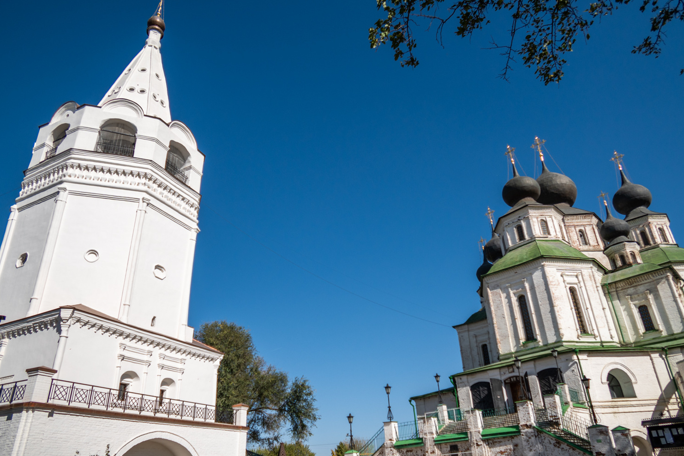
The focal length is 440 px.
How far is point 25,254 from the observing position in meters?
19.0

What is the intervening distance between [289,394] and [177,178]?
60.3ft

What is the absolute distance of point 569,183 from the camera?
33.5 m

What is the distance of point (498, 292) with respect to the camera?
26.7 m

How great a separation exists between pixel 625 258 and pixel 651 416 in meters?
12.2

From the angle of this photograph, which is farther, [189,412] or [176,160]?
[176,160]

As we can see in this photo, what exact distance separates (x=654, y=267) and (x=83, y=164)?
1228 inches

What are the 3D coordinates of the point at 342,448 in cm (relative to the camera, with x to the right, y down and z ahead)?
(6, 2253, 4351)

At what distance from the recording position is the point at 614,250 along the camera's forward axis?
97.8ft

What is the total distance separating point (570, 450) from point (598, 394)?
23.1ft

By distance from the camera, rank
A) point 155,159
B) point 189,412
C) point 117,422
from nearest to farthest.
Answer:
point 117,422
point 189,412
point 155,159

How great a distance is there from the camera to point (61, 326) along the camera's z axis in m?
15.3

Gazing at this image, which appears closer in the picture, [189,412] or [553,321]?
[189,412]

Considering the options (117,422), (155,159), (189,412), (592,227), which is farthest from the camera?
(592,227)

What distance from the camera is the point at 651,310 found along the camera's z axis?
24.8 metres

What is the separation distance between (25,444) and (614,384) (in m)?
24.8

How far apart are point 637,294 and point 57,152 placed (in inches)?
1293

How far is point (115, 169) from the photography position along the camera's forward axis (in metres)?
20.6

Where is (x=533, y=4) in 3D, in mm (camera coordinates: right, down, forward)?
(2597, -3007, 5945)

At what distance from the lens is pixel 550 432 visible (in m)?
15.6

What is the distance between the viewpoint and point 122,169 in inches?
813

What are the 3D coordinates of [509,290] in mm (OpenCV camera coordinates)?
(10298, 3849, 26324)

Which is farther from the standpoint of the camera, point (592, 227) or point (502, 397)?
point (592, 227)
